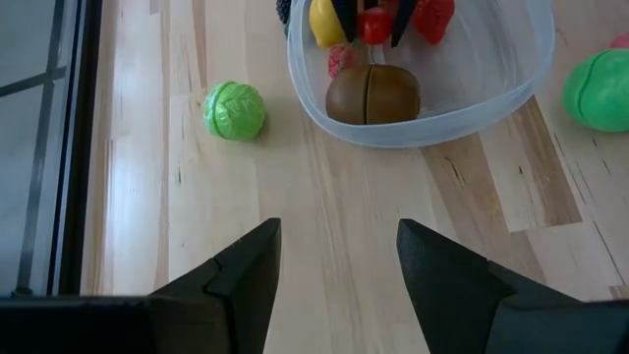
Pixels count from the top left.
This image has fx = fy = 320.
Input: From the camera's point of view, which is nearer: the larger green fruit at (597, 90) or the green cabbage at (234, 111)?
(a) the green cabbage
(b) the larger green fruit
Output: (b) the larger green fruit
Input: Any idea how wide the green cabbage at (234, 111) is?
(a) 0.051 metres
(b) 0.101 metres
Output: (a) 0.051 metres
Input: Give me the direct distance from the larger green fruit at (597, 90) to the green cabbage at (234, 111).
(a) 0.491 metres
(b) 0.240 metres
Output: (b) 0.240 metres
